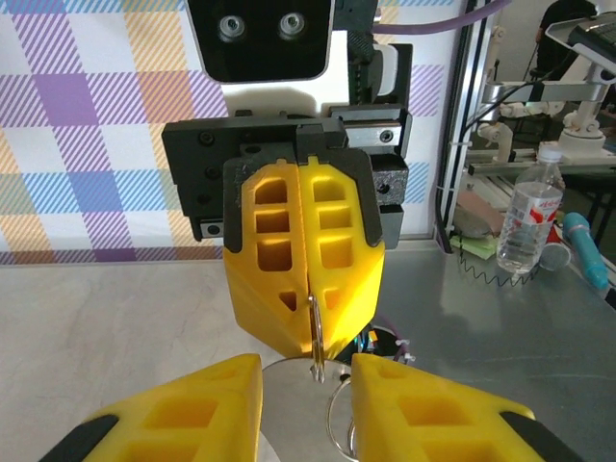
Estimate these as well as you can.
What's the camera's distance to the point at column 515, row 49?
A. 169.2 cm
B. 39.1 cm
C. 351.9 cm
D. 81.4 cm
C
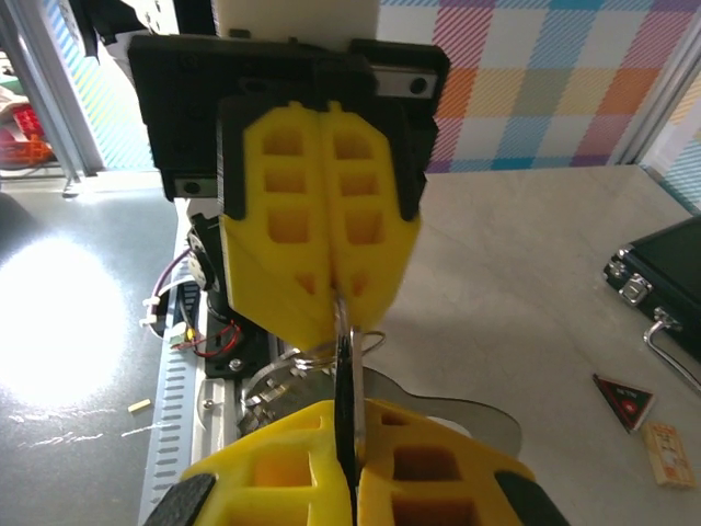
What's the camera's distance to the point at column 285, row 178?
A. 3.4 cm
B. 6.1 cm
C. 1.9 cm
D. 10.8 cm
D
